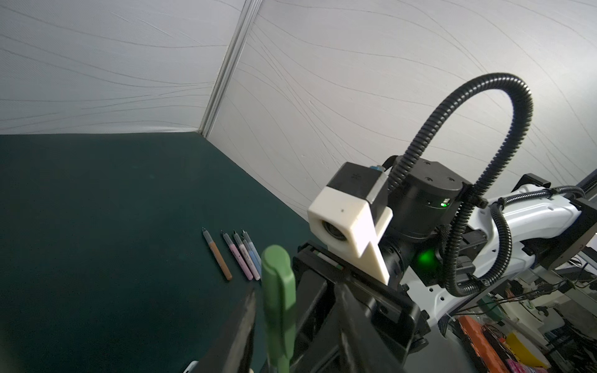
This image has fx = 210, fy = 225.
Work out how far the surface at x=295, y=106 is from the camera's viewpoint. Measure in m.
About 0.703 m.

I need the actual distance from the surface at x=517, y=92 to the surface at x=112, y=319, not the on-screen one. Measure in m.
About 0.452 m.

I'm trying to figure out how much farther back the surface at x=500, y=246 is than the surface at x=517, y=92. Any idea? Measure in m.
About 0.106 m.

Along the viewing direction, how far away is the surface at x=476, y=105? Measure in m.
About 0.540 m.

